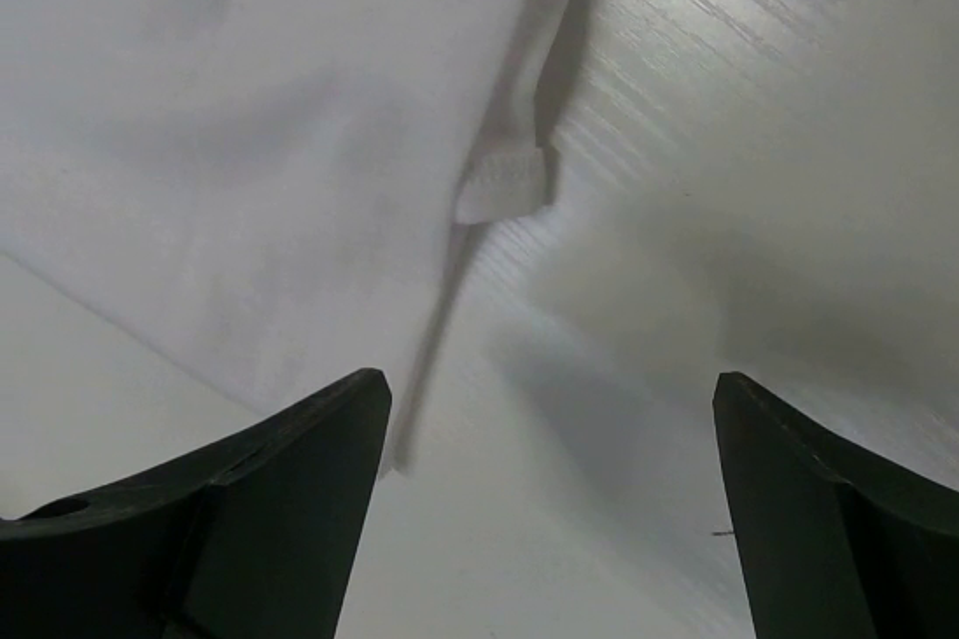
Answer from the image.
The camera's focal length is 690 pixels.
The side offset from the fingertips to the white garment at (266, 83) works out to 7.6cm to the left.
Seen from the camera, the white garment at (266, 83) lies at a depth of 18.0cm.
